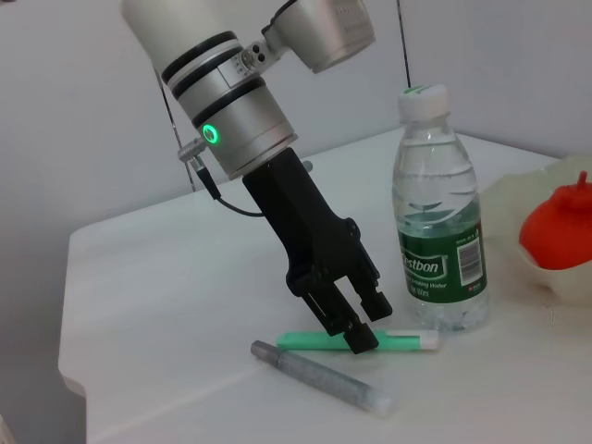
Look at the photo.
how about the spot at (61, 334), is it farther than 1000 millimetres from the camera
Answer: No.
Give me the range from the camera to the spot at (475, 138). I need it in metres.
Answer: 0.837 metres from the camera.
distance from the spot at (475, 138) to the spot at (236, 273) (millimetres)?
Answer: They're about 448 millimetres apart.
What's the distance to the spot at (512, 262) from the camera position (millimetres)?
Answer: Close to 437 millimetres.
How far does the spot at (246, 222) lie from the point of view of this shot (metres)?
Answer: It's roughly 0.720 metres from the lens.
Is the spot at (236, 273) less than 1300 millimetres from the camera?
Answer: Yes.
